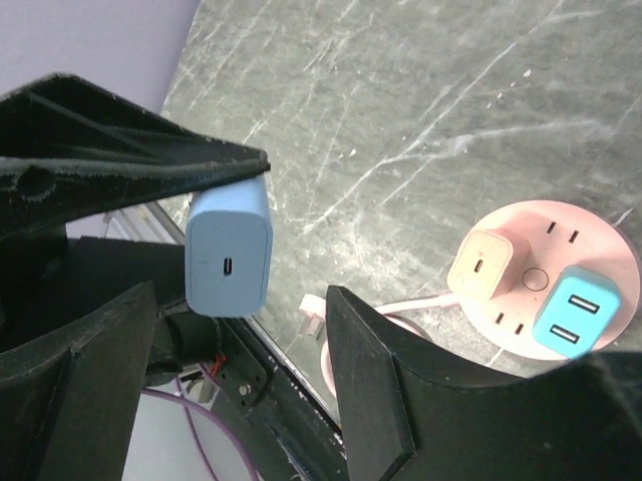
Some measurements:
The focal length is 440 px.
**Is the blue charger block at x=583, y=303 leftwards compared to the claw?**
no

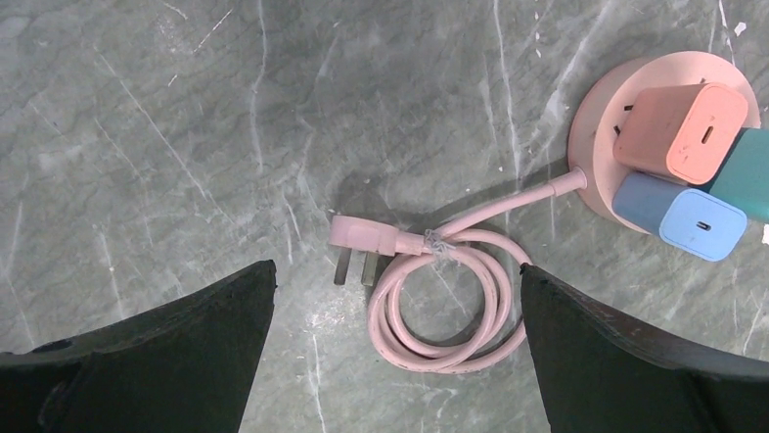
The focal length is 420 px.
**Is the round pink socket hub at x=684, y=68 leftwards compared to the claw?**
no

